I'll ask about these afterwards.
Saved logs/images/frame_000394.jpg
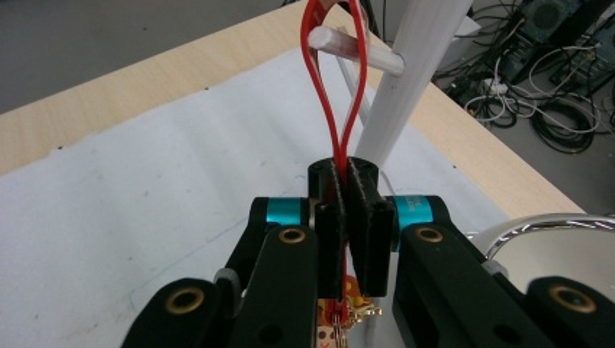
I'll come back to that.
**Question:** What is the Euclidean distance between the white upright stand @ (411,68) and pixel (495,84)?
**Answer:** 129.4 centimeters

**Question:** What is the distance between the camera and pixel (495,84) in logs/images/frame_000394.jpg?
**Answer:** 119.1 centimeters

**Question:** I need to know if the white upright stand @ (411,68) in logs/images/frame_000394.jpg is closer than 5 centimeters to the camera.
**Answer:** no

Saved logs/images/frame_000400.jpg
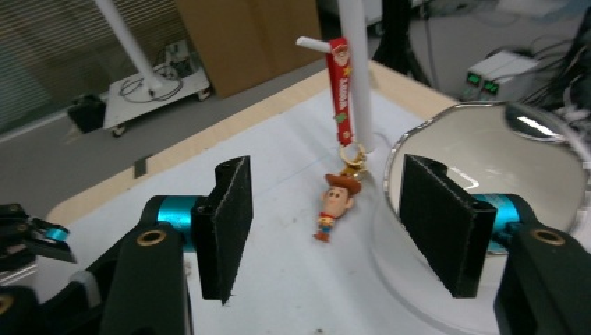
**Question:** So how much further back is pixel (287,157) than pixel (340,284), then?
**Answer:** 13.6 centimeters

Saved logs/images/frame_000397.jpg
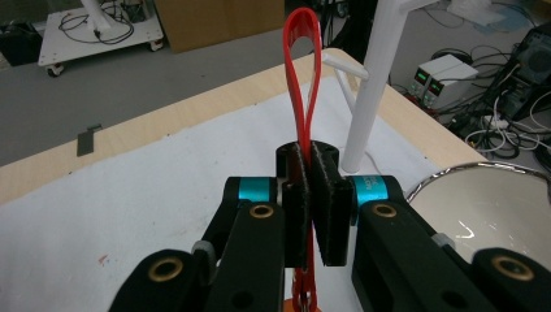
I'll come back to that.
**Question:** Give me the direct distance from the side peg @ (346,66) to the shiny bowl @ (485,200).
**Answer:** 14.9 centimeters

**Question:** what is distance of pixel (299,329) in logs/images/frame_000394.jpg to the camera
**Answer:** 4.7 centimeters

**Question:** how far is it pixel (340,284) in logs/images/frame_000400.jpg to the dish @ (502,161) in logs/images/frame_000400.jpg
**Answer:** 16.9 centimeters

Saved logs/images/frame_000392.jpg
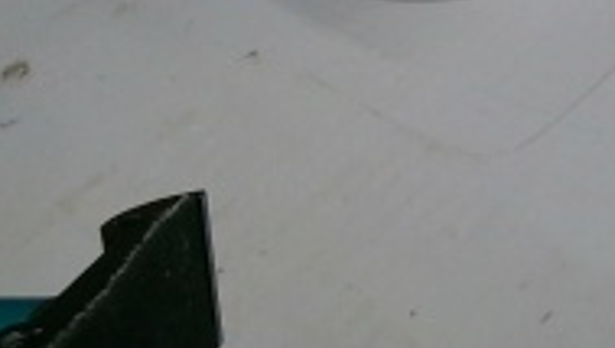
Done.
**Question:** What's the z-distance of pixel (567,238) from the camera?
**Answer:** 23.0 centimeters

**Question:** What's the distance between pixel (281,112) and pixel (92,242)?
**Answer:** 9.8 centimeters

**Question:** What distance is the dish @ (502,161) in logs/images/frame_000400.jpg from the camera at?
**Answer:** 24.4 centimeters

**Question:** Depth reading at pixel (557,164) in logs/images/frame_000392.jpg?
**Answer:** 25.6 centimeters

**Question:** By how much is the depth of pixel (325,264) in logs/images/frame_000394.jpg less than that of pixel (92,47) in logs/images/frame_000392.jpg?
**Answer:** 35.9 centimeters

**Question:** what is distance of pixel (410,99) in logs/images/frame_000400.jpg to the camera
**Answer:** 44.1 centimeters

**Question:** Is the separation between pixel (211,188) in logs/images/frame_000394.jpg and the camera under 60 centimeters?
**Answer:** yes

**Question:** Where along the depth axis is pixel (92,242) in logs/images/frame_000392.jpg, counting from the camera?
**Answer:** 31.0 centimeters

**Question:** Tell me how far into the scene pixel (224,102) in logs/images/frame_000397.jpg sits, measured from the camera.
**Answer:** 44.2 centimeters

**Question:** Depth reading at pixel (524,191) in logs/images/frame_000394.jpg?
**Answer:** 25.7 centimeters

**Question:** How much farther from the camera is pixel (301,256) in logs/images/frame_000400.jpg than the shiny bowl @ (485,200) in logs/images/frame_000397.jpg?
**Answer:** 8.2 centimeters

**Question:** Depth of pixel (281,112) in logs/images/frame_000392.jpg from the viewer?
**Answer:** 33.4 centimeters

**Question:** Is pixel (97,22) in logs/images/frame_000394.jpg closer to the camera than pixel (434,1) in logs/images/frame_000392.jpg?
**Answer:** no

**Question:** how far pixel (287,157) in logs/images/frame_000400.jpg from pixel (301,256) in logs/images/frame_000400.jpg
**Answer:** 14.8 centimeters

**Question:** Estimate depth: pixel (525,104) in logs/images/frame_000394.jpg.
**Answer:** 119.5 centimeters

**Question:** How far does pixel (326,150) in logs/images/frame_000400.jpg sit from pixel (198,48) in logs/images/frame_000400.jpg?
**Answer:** 154.7 centimeters

